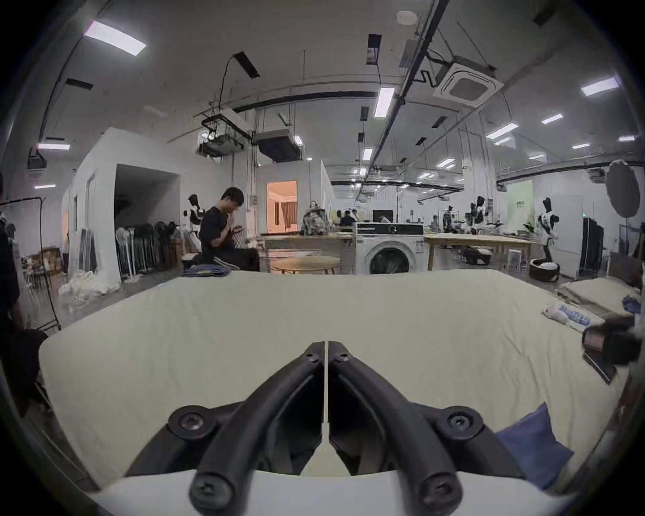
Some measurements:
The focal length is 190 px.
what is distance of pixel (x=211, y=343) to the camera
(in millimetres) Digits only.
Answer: 394
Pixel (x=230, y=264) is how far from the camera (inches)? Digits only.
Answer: 62.7
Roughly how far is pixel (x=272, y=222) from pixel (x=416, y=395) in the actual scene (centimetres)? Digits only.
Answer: 705.0
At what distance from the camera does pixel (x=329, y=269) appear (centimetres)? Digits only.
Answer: 178.2
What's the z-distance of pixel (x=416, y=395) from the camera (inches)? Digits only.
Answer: 10.1
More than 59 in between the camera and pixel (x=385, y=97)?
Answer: yes
